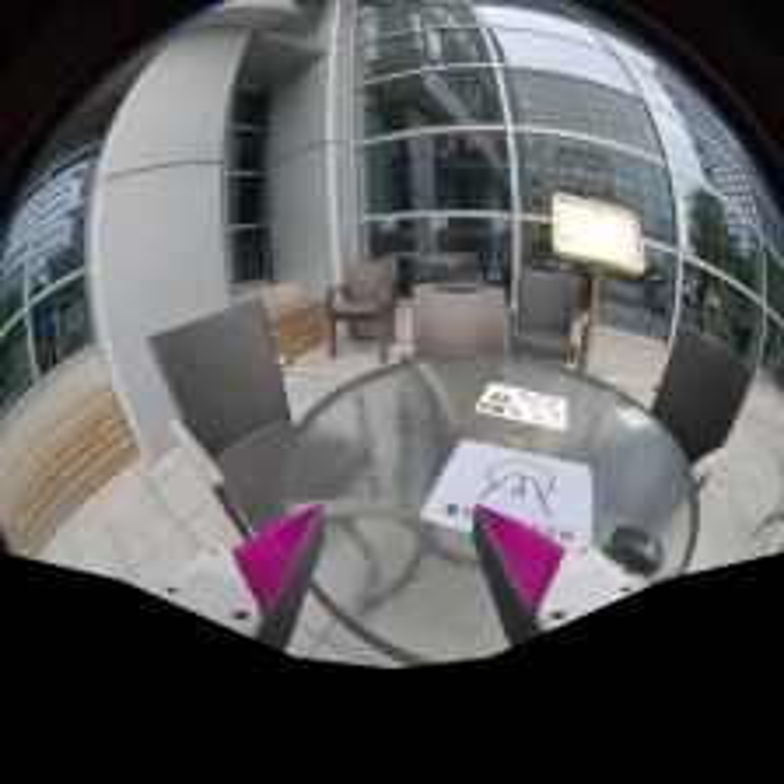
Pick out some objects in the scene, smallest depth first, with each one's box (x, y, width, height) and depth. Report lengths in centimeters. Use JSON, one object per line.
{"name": "white mouse pad", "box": [420, 441, 172, 105], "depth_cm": 43.0}
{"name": "gold sign stand", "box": [553, 192, 95, 182], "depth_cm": 93.7}
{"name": "brown wicker chair", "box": [147, 301, 154, 235], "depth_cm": 108.8}
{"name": "brown wicker chair", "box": [413, 284, 95, 73], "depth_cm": 155.5}
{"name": "brown wicker chair", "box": [511, 270, 67, 90], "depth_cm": 236.1}
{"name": "wooden bench", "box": [266, 301, 60, 56], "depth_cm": 316.5}
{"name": "brown wicker chair", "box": [326, 256, 73, 108], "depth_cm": 319.9}

